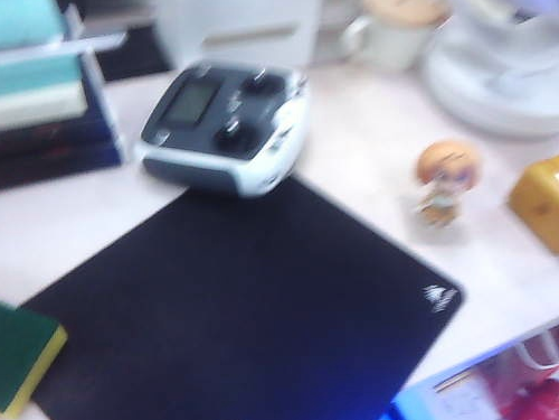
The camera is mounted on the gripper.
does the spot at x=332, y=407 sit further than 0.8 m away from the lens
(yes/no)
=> no
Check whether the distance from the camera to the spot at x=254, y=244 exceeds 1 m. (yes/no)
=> no
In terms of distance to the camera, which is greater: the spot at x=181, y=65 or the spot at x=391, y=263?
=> the spot at x=181, y=65
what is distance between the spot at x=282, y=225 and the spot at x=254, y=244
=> approx. 0.036 m
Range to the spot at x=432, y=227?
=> approx. 0.514 m
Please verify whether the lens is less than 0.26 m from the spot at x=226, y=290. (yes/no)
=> no
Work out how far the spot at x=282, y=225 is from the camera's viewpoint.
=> approx. 0.492 m
